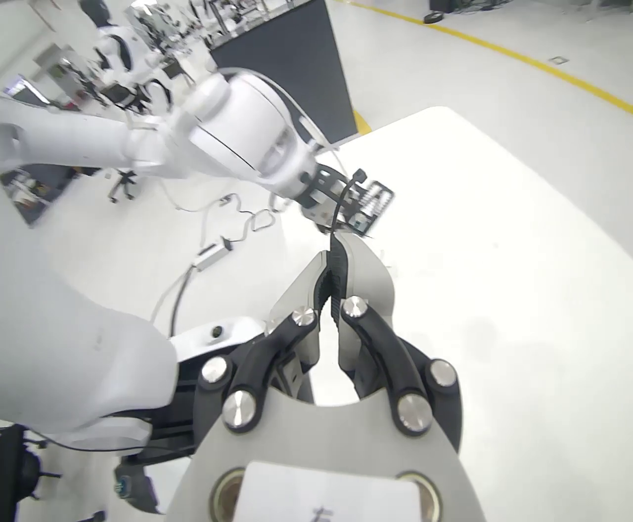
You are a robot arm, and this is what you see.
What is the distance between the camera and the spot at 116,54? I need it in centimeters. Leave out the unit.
154.2
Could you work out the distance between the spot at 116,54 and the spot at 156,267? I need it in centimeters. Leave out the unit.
159.7
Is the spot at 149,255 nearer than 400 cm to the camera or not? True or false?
True.
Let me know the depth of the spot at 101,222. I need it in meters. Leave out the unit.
2.615
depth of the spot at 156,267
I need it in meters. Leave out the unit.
1.840
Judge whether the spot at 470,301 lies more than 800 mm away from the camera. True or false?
False.
